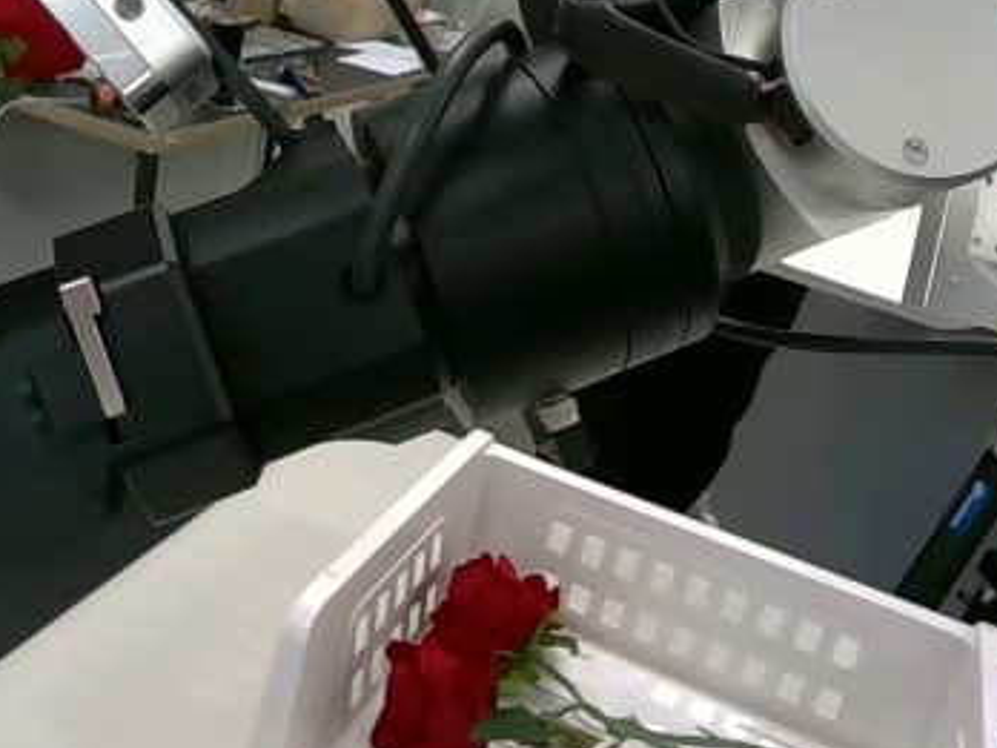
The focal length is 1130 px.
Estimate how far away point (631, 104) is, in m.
0.265
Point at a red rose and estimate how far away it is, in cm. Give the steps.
Position in the image: (431, 715)
Endpoints: (386, 703), (475, 726)
Span in the image = √((475 - 386)² + (726 - 703)²) = 92 px
Real span ≈ 5.1 cm
Distance from the camera = focal length · real span / span in the image = 1130 · 5.1 / 92 = 62.6 cm
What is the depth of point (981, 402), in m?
3.202
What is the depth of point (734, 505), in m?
2.419
